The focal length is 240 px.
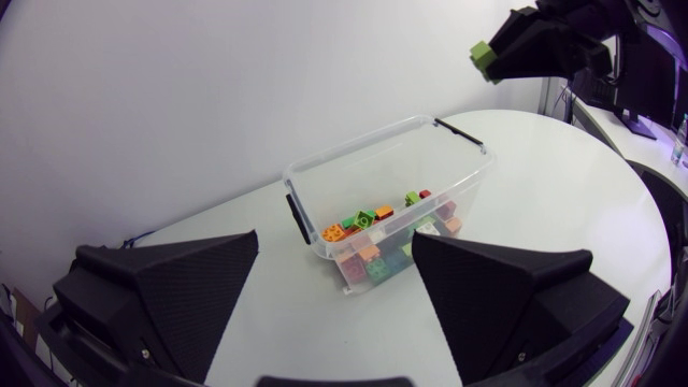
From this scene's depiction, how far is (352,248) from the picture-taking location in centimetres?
24.3

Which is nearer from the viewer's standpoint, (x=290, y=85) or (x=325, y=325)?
(x=325, y=325)

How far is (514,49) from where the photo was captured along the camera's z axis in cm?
13.5

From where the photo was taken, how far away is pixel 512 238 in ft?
1.196

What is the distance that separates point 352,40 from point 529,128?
661mm

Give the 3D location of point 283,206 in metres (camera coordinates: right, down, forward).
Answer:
(-0.121, 0.076, 0.570)

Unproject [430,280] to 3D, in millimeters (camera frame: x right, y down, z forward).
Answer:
(42, 45, 93)

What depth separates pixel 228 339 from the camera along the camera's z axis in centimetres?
32.0

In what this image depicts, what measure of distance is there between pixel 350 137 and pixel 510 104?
0.866 m

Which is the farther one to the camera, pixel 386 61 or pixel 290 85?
pixel 386 61

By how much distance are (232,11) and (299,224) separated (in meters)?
0.467

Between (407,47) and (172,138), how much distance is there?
2.214 feet

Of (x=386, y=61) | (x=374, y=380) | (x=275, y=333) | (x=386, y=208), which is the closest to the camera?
(x=374, y=380)

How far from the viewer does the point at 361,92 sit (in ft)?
2.086

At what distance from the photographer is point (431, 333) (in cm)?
28.1

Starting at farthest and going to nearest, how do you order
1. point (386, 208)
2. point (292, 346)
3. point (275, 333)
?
point (386, 208) > point (275, 333) > point (292, 346)

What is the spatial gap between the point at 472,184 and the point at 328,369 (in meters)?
0.325

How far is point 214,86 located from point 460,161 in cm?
53.0

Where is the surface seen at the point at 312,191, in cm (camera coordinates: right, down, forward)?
(-3.6, 2.8, 40.2)

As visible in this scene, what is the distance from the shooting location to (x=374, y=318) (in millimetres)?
323

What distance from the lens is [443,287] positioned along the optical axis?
0.082 metres

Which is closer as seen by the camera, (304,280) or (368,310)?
(368,310)

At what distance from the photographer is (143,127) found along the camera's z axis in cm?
45.1
